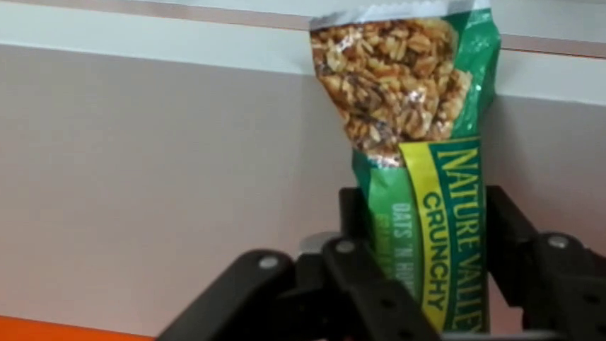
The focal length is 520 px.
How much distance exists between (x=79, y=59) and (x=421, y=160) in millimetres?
107

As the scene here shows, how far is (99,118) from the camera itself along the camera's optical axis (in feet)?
0.57

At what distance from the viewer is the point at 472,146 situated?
0.14m

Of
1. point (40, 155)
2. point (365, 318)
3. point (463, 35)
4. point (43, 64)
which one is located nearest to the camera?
point (365, 318)

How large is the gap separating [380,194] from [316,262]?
29 millimetres

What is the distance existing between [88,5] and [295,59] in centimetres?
54.1

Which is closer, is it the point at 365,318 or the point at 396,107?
the point at 365,318

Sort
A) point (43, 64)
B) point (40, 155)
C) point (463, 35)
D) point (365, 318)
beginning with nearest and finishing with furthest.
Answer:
1. point (365, 318)
2. point (463, 35)
3. point (43, 64)
4. point (40, 155)

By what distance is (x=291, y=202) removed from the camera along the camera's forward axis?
0.607 feet

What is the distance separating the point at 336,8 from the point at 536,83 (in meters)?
0.49

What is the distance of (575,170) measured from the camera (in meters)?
0.16

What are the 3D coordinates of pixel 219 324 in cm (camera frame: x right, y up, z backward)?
(-1.6, -2.9, -10.0)

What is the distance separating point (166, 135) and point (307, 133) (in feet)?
0.16

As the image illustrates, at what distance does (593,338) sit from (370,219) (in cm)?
7.1

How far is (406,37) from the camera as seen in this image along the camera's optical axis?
0.464ft

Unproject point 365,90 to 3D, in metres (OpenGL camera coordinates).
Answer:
(0.017, 0.022, -0.143)

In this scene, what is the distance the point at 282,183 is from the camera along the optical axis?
0.18 m

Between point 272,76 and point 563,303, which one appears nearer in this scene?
point 563,303

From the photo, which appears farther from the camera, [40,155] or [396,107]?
[40,155]

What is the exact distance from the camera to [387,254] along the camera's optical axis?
14.4 centimetres

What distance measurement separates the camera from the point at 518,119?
0.15 m

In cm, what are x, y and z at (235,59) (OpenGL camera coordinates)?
(-2.0, 3.4, -15.6)

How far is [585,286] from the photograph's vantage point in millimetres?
97
